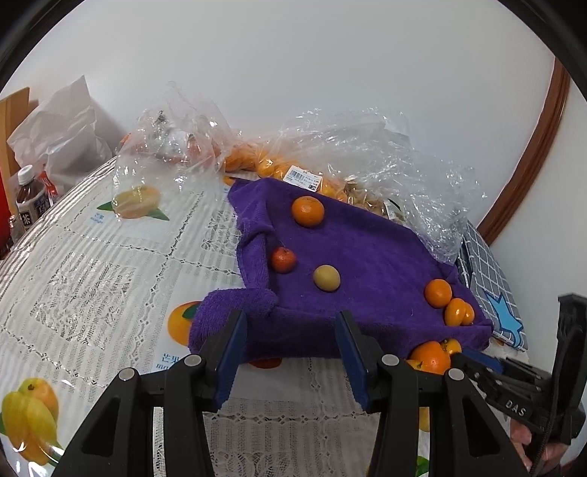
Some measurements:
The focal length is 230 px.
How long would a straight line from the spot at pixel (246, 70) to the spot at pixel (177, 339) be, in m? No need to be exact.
0.44 m.
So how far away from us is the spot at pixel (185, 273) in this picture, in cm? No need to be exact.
17 cm.
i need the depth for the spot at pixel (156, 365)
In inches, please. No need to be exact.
4 in.
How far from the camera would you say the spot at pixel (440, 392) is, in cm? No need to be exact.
6 cm.
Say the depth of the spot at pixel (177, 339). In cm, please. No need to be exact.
13 cm.
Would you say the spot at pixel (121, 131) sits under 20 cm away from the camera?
No.
